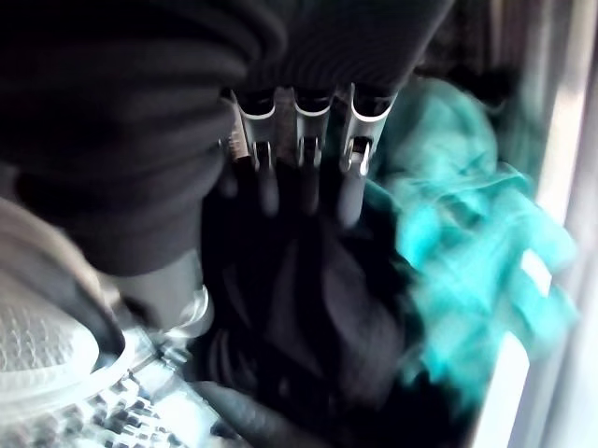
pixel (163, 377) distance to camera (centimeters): 6.7
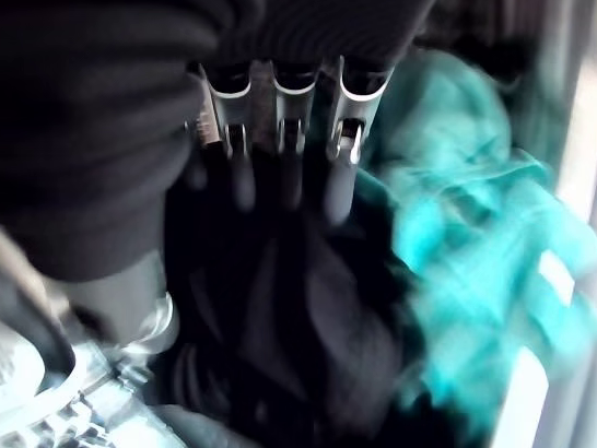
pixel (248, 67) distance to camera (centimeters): 9.1
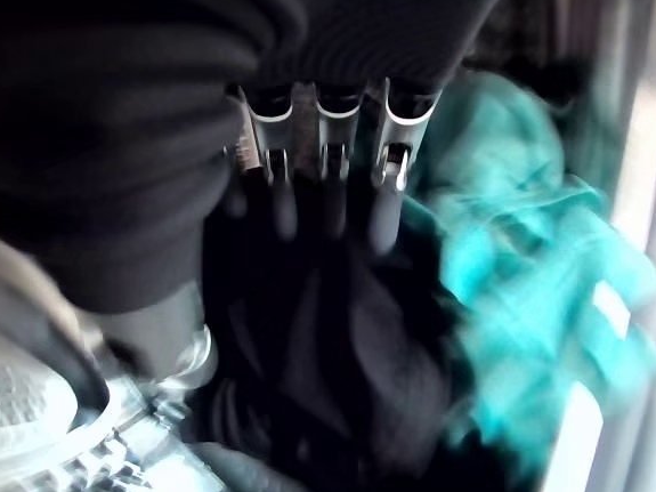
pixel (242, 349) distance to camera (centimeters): 6.9
